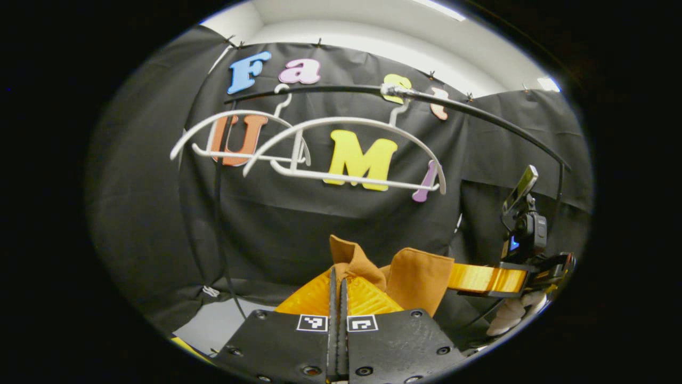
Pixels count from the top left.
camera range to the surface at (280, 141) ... 68 centimeters
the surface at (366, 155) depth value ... 76 centimeters
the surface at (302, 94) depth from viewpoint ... 65 centimeters
